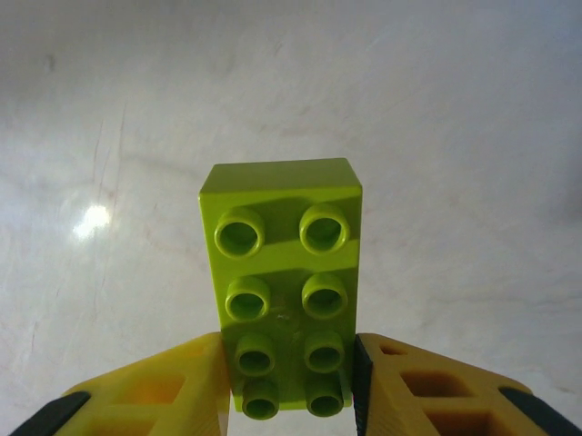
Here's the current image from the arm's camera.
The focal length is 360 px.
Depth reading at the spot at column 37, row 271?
0.159 meters
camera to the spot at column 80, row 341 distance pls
0.170 meters
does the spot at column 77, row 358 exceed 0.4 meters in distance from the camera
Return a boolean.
False
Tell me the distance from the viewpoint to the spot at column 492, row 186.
0.154 meters
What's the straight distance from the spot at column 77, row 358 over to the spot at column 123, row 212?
0.081 meters
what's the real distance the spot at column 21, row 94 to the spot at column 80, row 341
0.112 meters
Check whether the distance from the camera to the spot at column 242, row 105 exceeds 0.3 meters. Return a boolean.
False
